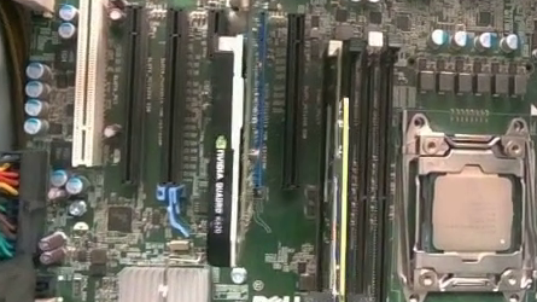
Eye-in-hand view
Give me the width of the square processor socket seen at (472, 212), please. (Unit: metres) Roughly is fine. 0.04 m
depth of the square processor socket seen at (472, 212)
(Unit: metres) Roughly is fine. 0.25 m
